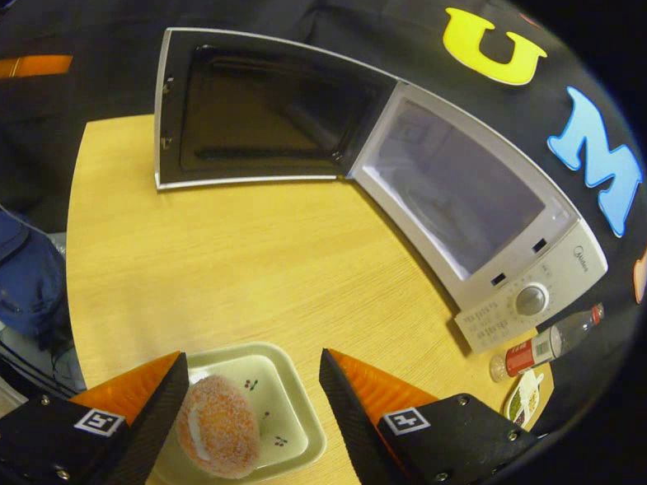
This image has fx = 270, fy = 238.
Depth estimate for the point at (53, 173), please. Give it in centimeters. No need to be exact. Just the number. 61
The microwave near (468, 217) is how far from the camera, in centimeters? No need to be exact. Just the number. 40
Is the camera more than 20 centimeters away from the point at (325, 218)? Yes.
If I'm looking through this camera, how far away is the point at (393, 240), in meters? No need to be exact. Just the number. 0.45
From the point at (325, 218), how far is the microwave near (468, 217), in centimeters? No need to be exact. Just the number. 25
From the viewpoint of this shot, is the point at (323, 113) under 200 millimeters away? No.
